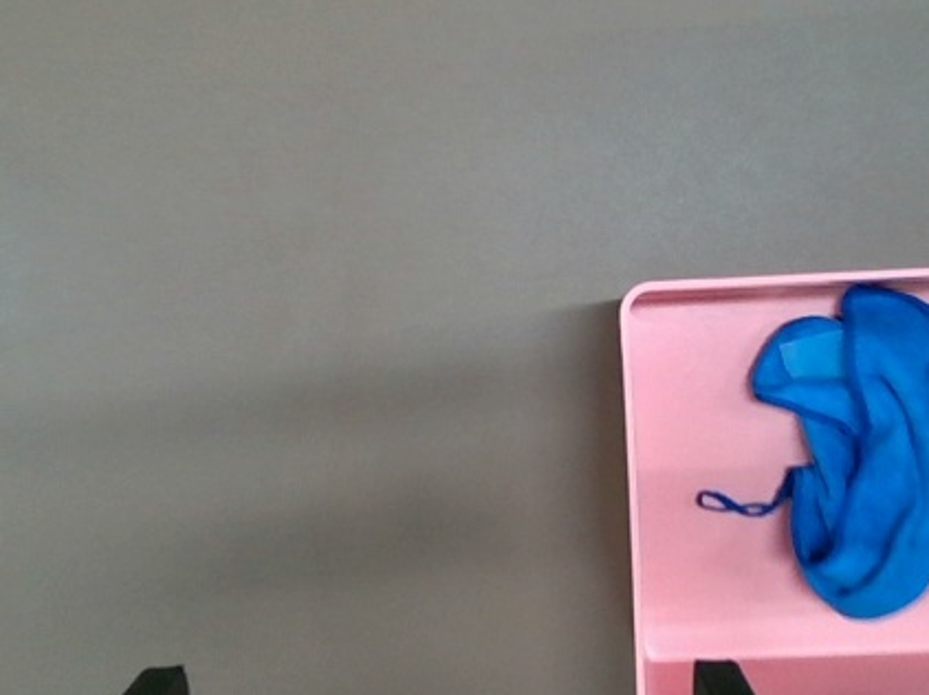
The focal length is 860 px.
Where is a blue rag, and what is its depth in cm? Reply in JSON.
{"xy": [872, 381], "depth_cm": 46.3}
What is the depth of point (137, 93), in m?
0.484
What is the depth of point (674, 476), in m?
0.494
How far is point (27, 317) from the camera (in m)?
0.504
